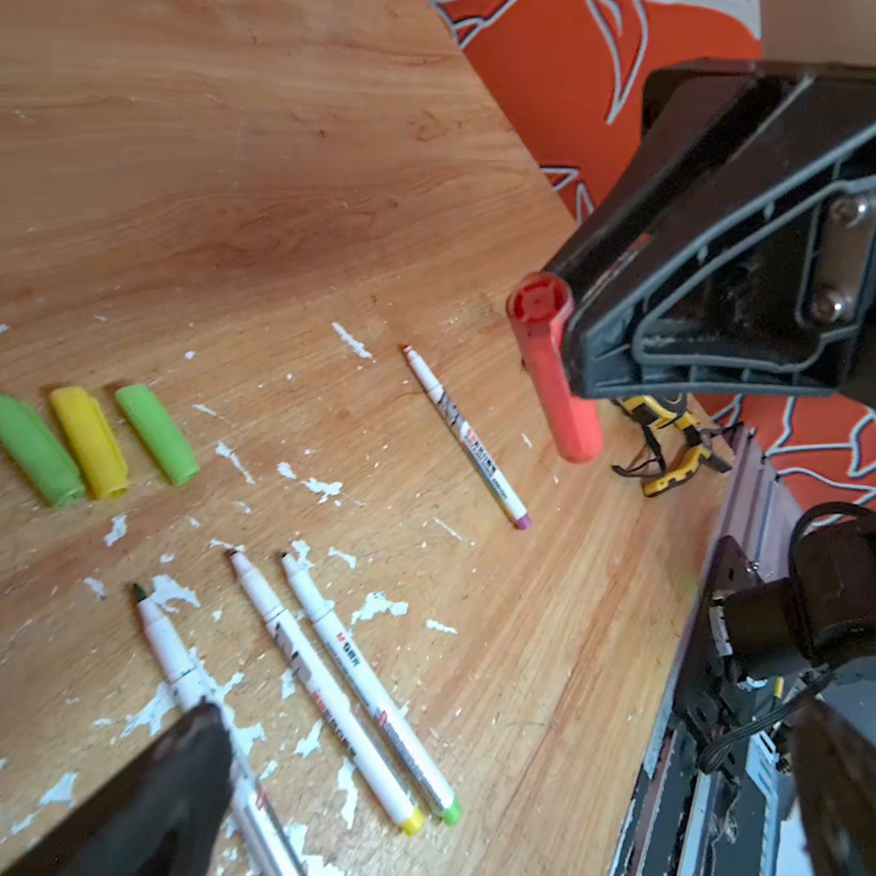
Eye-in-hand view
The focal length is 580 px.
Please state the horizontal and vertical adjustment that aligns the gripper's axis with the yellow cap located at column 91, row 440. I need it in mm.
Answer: Left 154 millimetres, down 22 millimetres
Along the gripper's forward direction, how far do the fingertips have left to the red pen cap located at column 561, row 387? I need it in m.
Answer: 0.041 metres
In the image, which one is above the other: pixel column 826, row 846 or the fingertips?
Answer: The fingertips
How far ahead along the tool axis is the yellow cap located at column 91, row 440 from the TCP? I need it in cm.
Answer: 12.9 centimetres
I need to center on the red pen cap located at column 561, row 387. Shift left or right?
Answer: Right
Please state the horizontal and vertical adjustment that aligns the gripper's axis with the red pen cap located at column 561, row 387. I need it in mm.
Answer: Right 12 millimetres, up 39 millimetres
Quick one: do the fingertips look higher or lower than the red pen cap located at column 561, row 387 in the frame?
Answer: Lower
